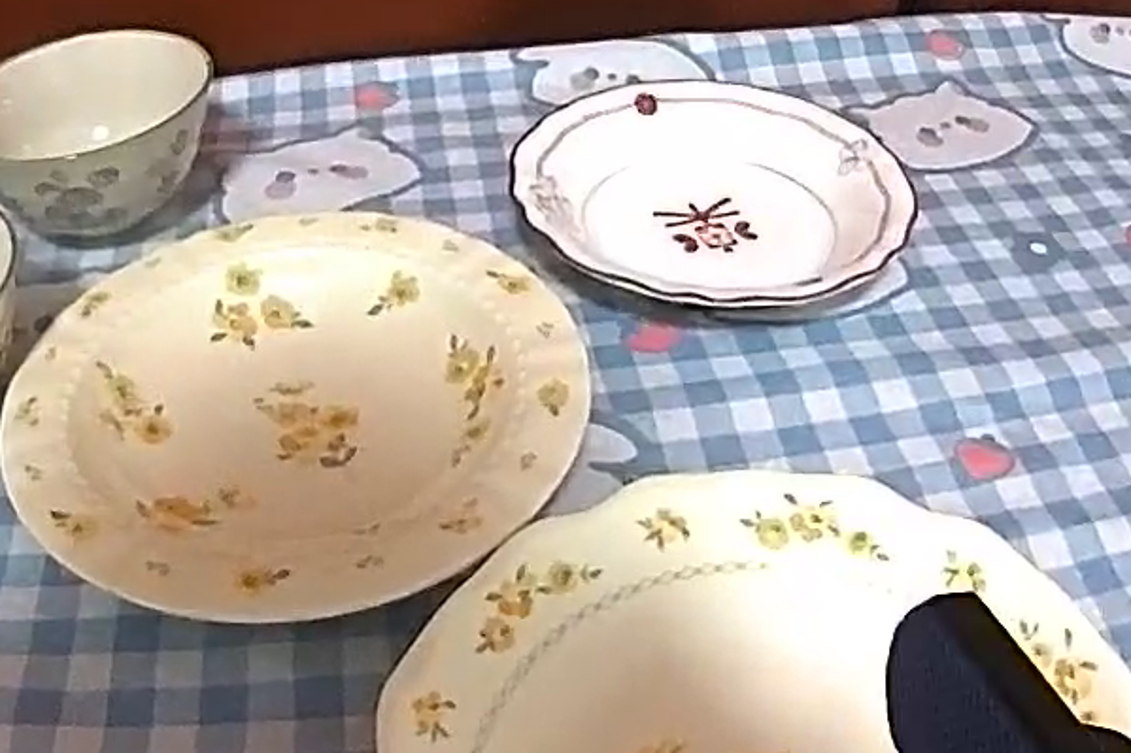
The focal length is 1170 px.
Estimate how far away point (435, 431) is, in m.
0.407
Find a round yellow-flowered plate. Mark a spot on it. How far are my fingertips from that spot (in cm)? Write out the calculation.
Where the fingertips would meet: at (411, 592), depth ≈ 12.9 cm
Round yellow-flowered plate: at (280, 421), depth ≈ 42.3 cm
Ahead = object depth - fingertip depth = 42.3 - 12.9 = 29.4 cm
Right of the fingertips ≈ -4.6 cm
Down from the fingertips ≈ 1.8 cm
Total distance = √(ahead² + right² + down²) = √(29.4² + (-4.6)² + 1.8²) = 29.8 cm
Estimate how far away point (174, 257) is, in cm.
46.4
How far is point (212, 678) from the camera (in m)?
0.341
